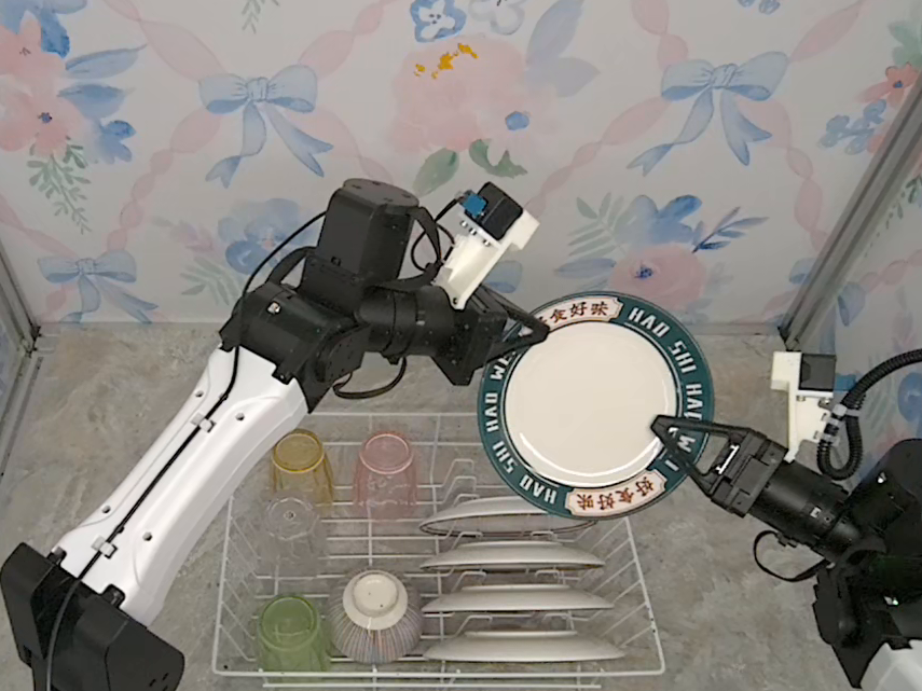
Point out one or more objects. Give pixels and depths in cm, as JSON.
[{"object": "clear glass cup", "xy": [289, 533], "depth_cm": 86.4}, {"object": "pink translucent cup", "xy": [382, 489], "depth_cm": 95.9}]
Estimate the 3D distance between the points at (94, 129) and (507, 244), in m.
0.636
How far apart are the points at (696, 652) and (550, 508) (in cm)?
34.7
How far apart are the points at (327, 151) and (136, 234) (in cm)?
30.4
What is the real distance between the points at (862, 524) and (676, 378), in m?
0.180
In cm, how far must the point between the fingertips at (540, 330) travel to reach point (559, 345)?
2.1
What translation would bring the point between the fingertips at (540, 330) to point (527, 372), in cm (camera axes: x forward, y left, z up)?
0.0, 1.1, -3.7
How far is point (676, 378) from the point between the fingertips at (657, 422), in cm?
4.1
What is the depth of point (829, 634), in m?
0.590
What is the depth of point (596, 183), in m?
1.069
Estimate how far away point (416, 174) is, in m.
1.066
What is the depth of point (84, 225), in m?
1.125
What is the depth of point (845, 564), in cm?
62.7
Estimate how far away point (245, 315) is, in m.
0.546
